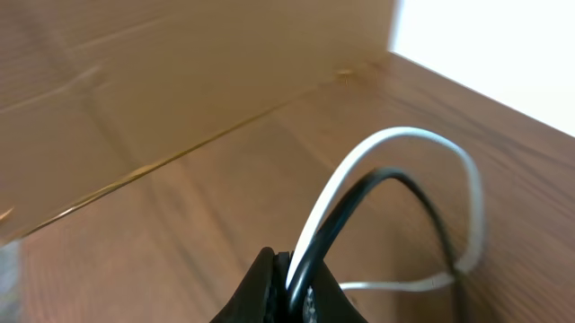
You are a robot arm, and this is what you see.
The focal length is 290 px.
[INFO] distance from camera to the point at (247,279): 7.1 centimeters
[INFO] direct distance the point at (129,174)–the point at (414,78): 58.7 centimeters
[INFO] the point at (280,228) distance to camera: 41.0 centimeters
